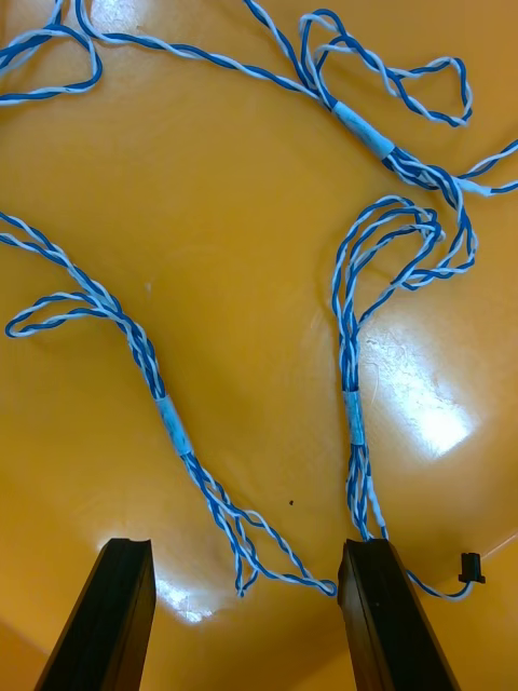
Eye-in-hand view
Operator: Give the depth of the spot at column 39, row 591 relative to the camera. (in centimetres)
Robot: Roughly 15.2 centimetres
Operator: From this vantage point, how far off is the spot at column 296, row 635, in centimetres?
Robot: Roughly 17.0 centimetres
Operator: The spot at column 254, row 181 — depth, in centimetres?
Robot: Roughly 12.0 centimetres
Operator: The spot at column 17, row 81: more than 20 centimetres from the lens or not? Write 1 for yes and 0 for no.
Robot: 0
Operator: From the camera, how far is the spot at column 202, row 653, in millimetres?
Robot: Roughly 168 millimetres
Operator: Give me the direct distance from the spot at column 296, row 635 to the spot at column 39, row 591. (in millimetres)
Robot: Roughly 100 millimetres
